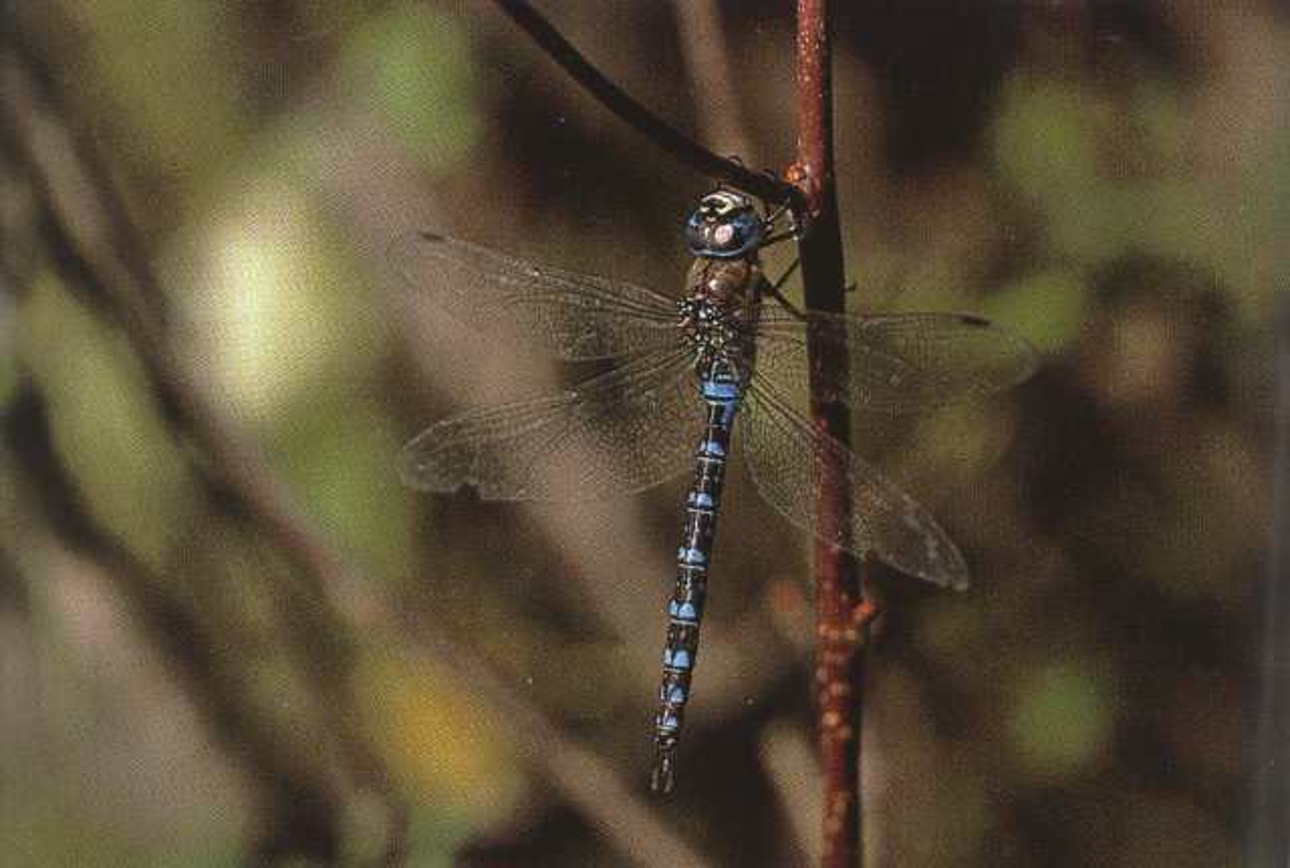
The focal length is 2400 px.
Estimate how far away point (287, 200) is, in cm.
26.2
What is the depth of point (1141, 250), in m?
0.262
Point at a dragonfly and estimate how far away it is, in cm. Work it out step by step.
Pixel: (694, 401)
Edge pixels: (404, 280), (1014, 383)
Span in the image = √((1014 - 404)² + (383 - 280)²) = 619 px
True span ≈ 6.5 cm
Depth = focal length · true span / span in the image = 2400 · 6.5 / 619 = 25.2 cm
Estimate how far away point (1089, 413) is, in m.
0.263
